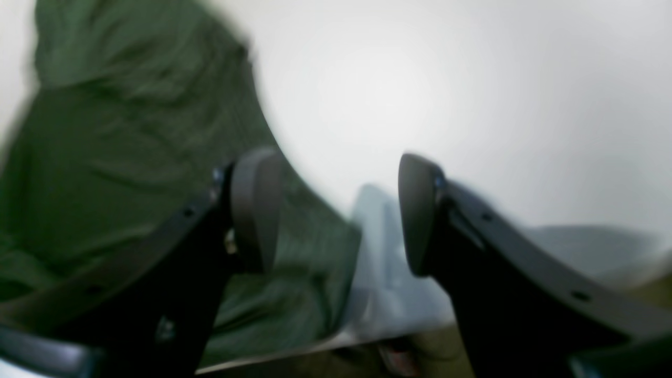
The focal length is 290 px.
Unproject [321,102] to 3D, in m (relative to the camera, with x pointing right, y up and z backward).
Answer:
(-0.009, 0.054, -0.179)

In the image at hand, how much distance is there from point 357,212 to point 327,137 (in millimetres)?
50

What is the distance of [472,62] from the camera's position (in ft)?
0.468

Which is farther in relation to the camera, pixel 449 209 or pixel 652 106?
pixel 652 106

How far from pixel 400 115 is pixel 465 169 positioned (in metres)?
0.045

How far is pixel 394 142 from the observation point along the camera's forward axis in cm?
16.3

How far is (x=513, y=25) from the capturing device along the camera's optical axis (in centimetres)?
13.5

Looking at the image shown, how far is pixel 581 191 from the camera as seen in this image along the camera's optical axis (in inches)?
5.15

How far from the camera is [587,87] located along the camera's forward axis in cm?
12.6

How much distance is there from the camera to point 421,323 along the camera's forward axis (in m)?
0.168

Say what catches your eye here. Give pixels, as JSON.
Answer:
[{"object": "t-shirt", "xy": [131, 157]}]

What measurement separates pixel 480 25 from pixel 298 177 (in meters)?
0.130

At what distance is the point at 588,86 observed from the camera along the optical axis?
126mm

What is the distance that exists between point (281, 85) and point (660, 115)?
18.9cm

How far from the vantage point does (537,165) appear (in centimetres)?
13.7

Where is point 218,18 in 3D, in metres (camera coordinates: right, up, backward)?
(-0.083, 0.120, -0.201)

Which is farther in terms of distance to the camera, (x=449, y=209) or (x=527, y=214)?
(x=527, y=214)

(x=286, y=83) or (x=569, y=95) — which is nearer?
(x=569, y=95)
